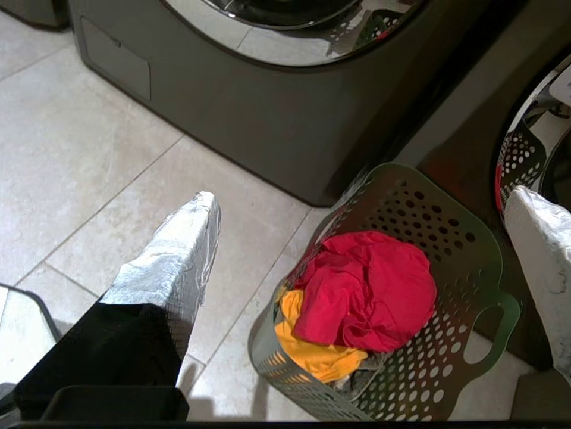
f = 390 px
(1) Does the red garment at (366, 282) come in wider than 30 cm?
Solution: No
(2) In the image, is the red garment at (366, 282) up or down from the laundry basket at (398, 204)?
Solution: Down
